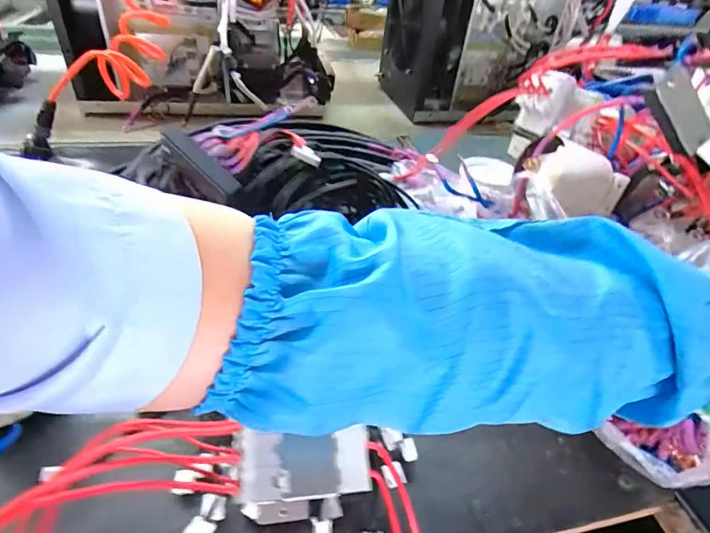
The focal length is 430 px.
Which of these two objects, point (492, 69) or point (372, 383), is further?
point (492, 69)

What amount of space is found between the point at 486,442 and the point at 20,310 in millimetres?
340

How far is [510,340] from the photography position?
194 millimetres

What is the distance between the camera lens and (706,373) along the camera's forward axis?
222 mm

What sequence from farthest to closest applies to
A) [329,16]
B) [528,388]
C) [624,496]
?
[329,16], [624,496], [528,388]

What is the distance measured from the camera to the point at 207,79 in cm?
89.0

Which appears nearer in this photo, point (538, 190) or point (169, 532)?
point (169, 532)

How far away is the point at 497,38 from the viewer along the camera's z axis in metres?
0.933

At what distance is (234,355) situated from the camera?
0.161m

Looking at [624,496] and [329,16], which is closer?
[624,496]

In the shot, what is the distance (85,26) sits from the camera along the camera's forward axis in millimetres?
910

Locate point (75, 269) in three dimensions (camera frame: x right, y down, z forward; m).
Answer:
(-0.086, 0.001, 0.131)

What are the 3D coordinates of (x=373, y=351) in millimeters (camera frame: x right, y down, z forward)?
(7, 33, 165)

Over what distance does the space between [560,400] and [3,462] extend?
0.396 meters

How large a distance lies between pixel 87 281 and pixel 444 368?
0.133 metres

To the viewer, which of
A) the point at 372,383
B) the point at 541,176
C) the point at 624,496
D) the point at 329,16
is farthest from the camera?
the point at 329,16

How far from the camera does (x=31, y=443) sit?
1.092 ft

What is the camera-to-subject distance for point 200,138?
0.422 metres

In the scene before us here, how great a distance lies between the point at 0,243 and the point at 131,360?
51mm

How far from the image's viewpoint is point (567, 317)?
203 millimetres

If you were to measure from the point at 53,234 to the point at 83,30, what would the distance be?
105.8 centimetres

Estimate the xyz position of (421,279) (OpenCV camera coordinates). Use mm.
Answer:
(29, 6, 189)

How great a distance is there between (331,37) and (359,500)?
1727 mm
